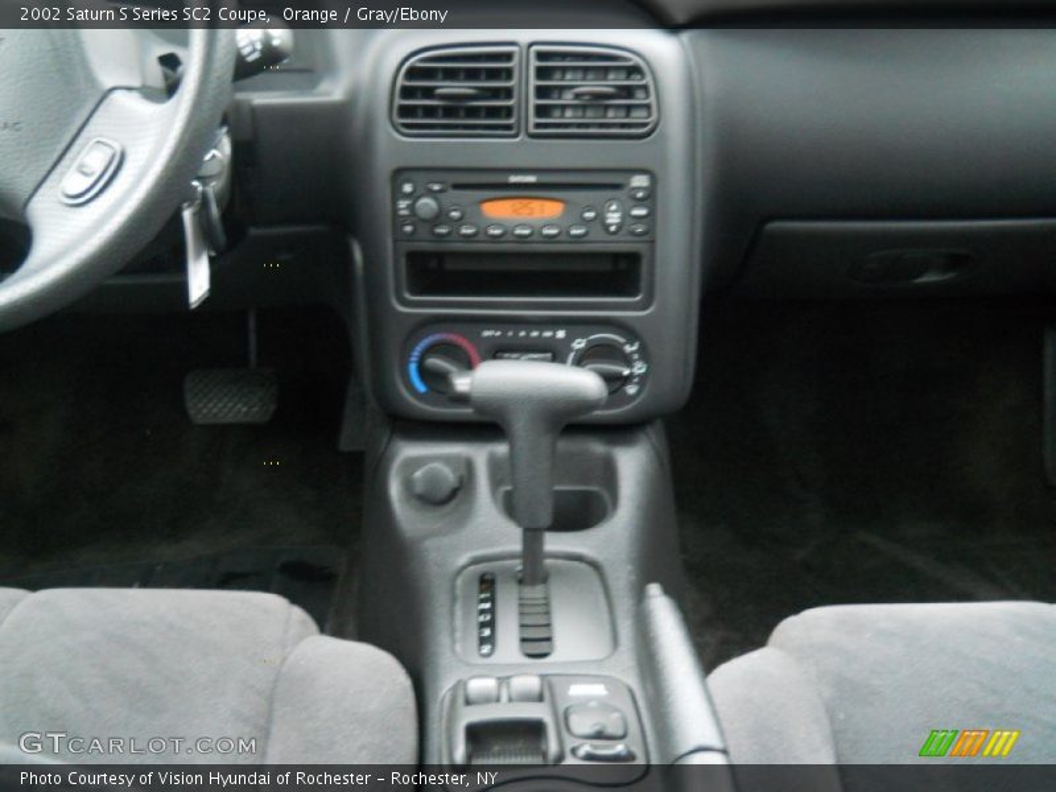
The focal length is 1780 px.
**Range to the cup holder seen at (572, 507), in centimeters?**
146

**Compare the depth of point (899, 580) and the gear shift lever seen at (529, 432). Which is farther?**
point (899, 580)

**Is point (984, 99) nearer the camera than the key tag seen at (196, 251) is?**
No.

**Estimate the real-world distance between point (133, 529) and the key tag seen at (196, 251). [centimeters]**
69

